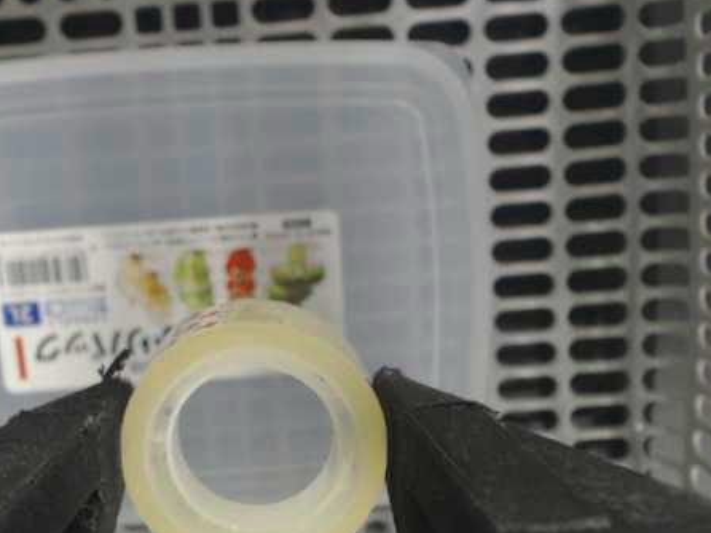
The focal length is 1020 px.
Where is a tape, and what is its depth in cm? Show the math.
Position in the image: (247, 337)
Edge pixels: (144, 376), (371, 506)
Span in the image = √((371 − 144)² + (506 − 376)²) = 262 px
Real span ≈ 3.9 cm
Distance from the camera = focal length × real span / span in the image = 1020 × 3.9 / 262 = 15.2 cm
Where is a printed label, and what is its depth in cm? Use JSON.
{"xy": [80, 294], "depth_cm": 32.6}
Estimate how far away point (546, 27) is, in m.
0.369
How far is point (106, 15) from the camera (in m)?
0.354
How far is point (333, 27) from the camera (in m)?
0.353
